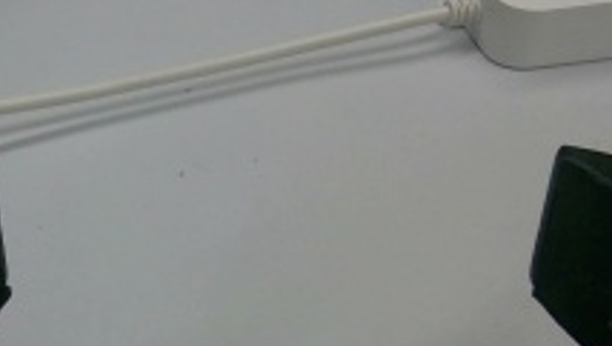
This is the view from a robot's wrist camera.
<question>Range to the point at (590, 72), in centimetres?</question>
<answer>31.5 cm</answer>
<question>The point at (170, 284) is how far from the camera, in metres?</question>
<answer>0.221 m</answer>
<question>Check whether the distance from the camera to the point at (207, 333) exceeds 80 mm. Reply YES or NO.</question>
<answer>YES</answer>
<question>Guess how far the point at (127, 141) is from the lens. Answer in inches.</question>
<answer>11.3 in</answer>
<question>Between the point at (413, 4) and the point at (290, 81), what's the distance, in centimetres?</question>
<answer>10.2 cm</answer>
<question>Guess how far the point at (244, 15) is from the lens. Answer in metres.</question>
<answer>0.377 m</answer>
